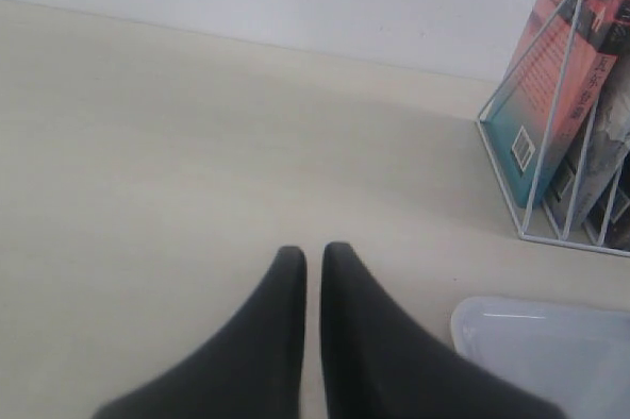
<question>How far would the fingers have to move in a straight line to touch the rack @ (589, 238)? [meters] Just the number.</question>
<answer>0.406</answer>
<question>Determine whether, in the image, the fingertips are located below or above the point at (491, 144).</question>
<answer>below</answer>
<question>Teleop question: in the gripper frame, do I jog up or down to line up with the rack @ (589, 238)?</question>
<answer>down</answer>
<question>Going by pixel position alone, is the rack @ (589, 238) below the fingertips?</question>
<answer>no</answer>
